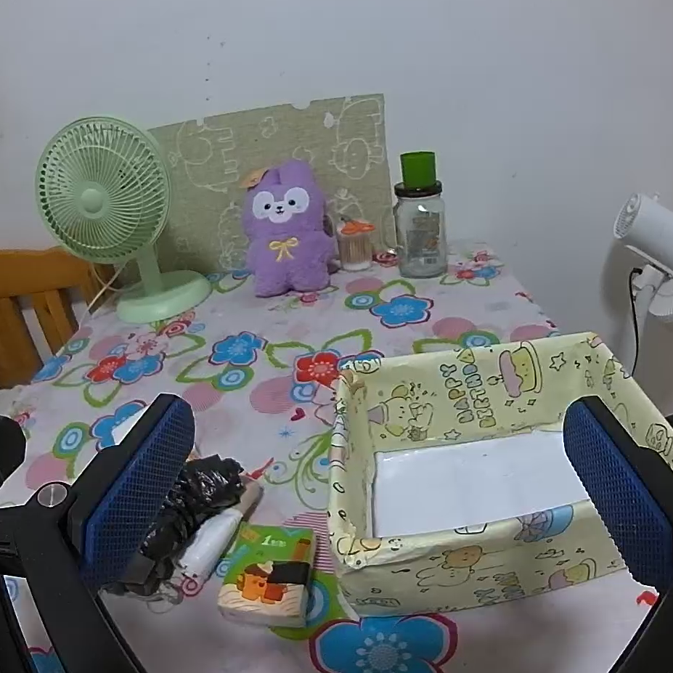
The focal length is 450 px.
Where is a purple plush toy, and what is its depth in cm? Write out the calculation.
Location: (290, 250)
Endpoints: (246, 231), (323, 223)
Size in pixels = sqrt((323 - 246)^2 + (231 - 223)^2) = 77 px
Real size ≈ 12.4 cm
Distance from the camera = focal length * real size / size in pixels = 450 * 12.4 / 77 = 72.5 cm
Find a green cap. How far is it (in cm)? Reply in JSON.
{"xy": [419, 165], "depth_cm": 63.3}
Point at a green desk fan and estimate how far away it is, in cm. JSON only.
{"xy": [100, 185], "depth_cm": 50.8}
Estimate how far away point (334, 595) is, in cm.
23.2
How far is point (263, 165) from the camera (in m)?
0.748
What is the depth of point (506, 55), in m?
0.703
